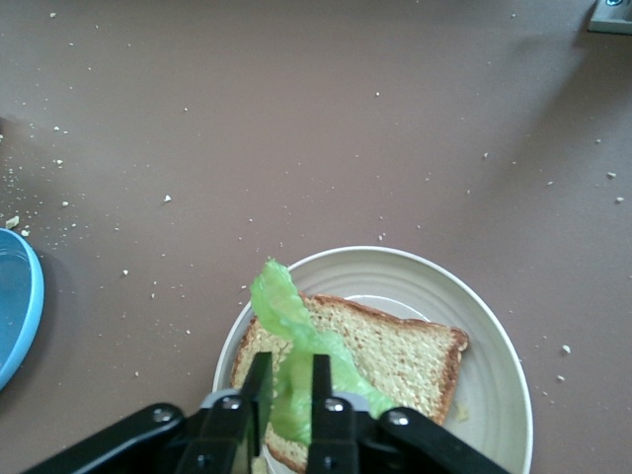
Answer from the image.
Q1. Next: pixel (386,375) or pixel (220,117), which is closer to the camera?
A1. pixel (386,375)

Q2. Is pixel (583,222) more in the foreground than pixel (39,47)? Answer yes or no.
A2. yes

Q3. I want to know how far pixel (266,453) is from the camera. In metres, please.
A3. 0.250

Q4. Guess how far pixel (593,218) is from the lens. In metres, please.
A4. 0.255

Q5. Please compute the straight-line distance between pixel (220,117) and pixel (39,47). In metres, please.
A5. 0.390

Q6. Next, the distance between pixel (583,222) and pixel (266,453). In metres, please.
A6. 0.263

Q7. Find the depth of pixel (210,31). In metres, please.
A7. 0.456

